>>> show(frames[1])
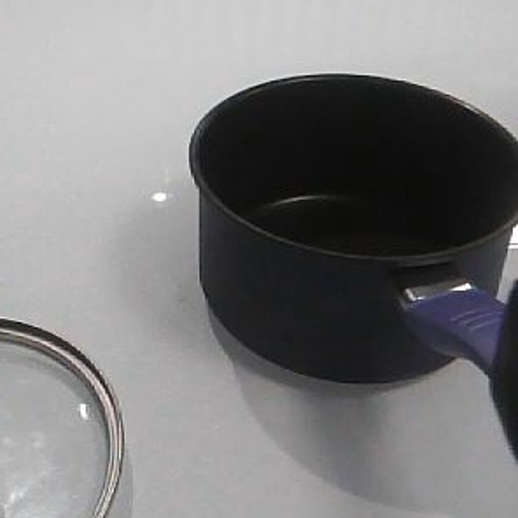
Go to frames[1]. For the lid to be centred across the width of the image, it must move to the right.
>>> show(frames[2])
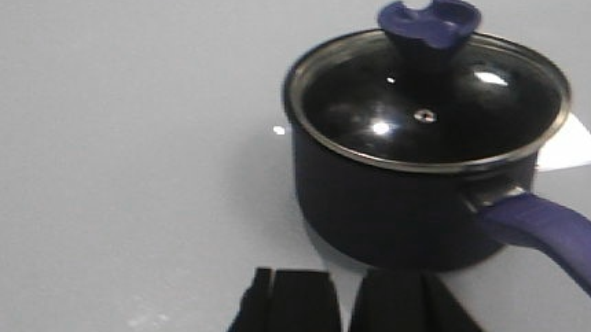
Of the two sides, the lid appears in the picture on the right.
